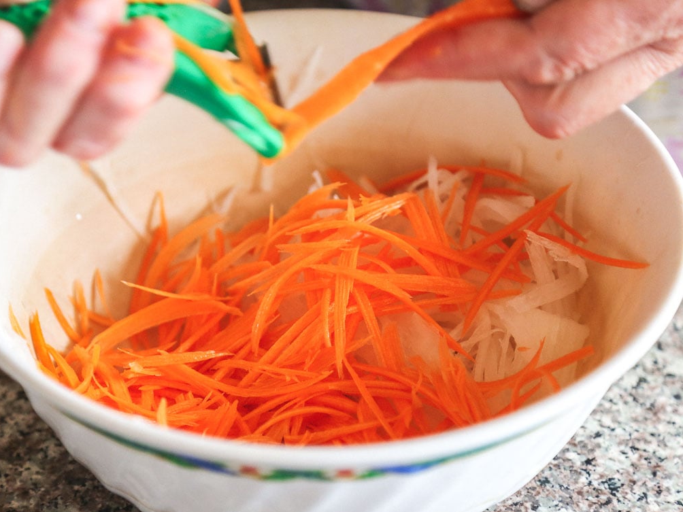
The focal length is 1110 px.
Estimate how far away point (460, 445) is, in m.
0.23
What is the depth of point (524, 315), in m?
0.32
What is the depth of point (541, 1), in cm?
26.7
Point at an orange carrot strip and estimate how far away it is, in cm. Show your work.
Position in the image: (592, 253)
Endpoints: (535, 232), (645, 268)
Size in the image = √((645 - 535)² + (268 - 232)²) = 116 px
Real size ≈ 3.2 cm
Depth = focal length × real size / size in the image = 1110 × 3.2 / 116 = 30.6 cm
